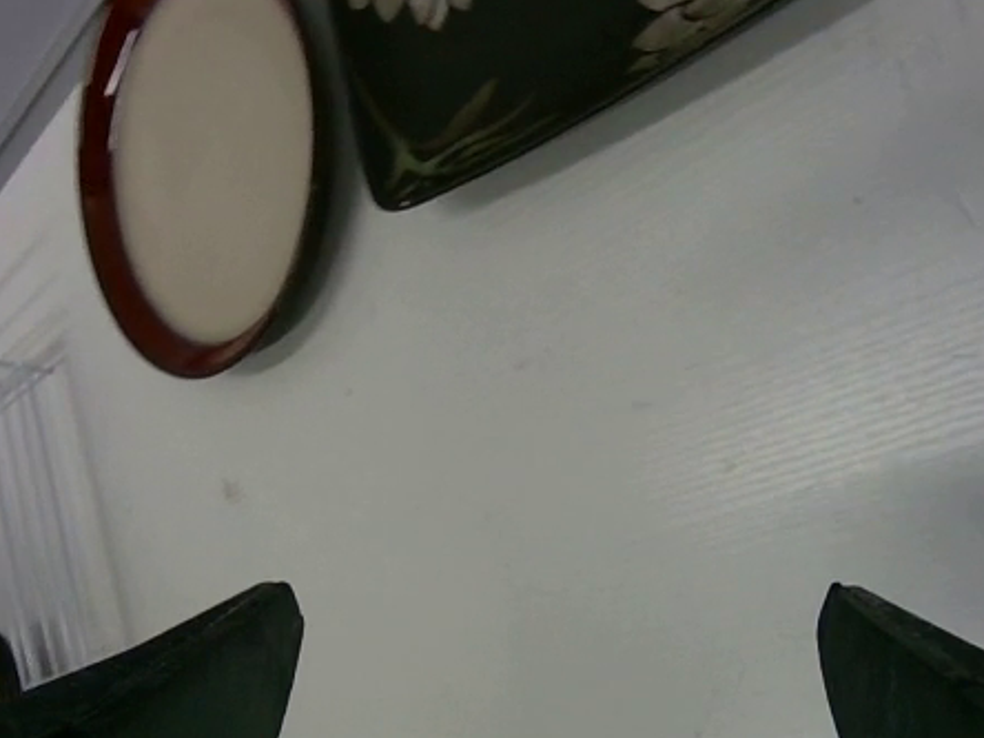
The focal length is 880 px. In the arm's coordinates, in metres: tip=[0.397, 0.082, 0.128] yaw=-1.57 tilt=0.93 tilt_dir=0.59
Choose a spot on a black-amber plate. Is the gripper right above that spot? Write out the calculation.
Black-amber plate: pixel (479, 54)
Going straight down, the gripper lands at: (830, 508)
Offset right in the image ≈ -0.122 m
Offset up in the image ≈ 0.147 m
Image right, in the arm's axes = (cos(yaw), sin(yaw)) = (cos(-1.57), sin(-1.57)) = (0.001, -1.000)
Image up, in the arm's axes = (-sin(yaw), cos(yaw)) = (1.000, 0.001)
Move = offset right × image right + offset up × image up = -0.122 × (0.001, -1.000) + 0.147 × (1.000, 0.001) = (0.147, 0.122) m
Goal = tip + move = (0.397, 0.082) + (0.147, 0.122) = (0.544, 0.204) m
Length of the move = √(0.147² + 0.122²) = 0.191 m
Lined up (within 0.02 m)? 0.191 ≥ 0.02, so no
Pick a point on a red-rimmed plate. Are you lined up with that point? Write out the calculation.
Red-rimmed plate: pixel (202, 136)
Going straight down, the gripper lands at: (830, 508)
Offset right in the image ≈ -0.314 m
Offset up in the image ≈ 0.155 m
Image right, in the arm's axes = (cos(yaw), sin(yaw)) = (cos(-1.57), sin(-1.57)) = (0.001, -1.000)
Image up, in the arm's axes = (-sin(yaw), cos(yaw)) = (1.000, 0.001)
Move = offset right × image right + offset up × image up = -0.314 × (0.001, -1.000) + 0.155 × (1.000, 0.001) = (0.155, 0.314) m
Goal = tip + move = (0.397, 0.082) + (0.155, 0.314) = (0.552, 0.396) m
Length of the move = √(0.155² + 0.314²) = 0.350 m
Lined up (within 0.02 m)? 0.350 ≥ 0.02, so no
